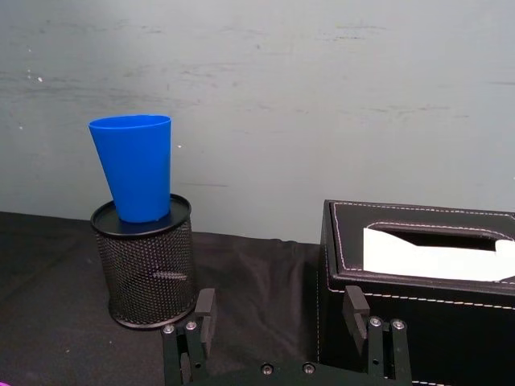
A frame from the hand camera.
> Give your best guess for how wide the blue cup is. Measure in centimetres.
4.9 cm
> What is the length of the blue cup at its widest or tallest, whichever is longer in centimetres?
9.3 cm
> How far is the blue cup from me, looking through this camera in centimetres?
22.9 cm
